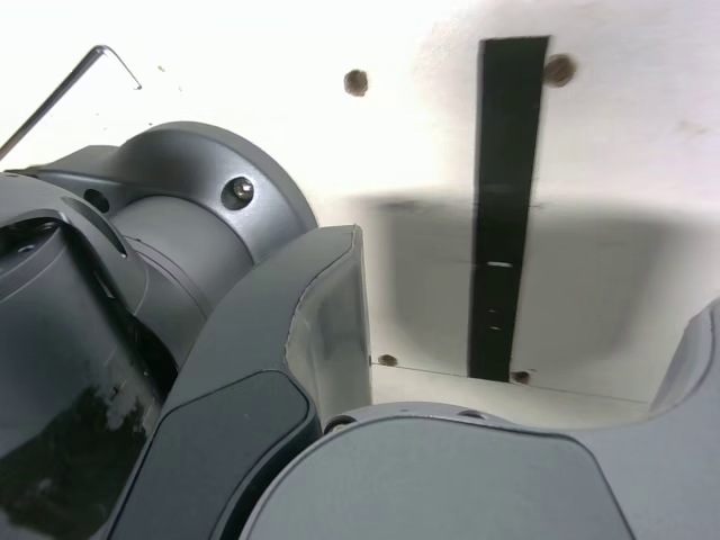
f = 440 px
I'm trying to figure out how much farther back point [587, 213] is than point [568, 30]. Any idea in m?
0.029 m
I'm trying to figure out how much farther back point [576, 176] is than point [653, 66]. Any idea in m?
0.023 m
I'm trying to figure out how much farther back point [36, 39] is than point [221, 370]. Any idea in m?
0.098 m
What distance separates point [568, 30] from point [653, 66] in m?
0.026 m
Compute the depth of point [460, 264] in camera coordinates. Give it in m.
0.180 m
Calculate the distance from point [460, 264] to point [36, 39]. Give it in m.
0.192 m
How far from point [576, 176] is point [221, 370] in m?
0.131 m
